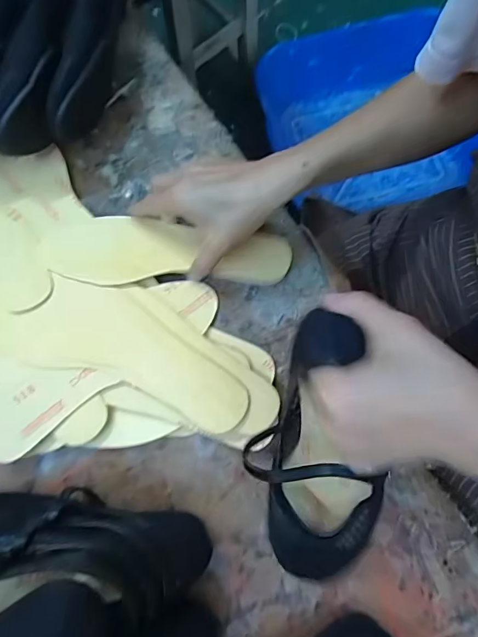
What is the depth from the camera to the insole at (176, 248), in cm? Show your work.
Opposite edges: (42, 250), (291, 250)
Real size parallel to the image plane ≈ 23.8 cm
Apparent size = 291 - 42 = 249 px
Focal length ≈ 430 px
Depth = focal length × real size / apparent size = 430 × 23.8 / 249 = 41.1 cm
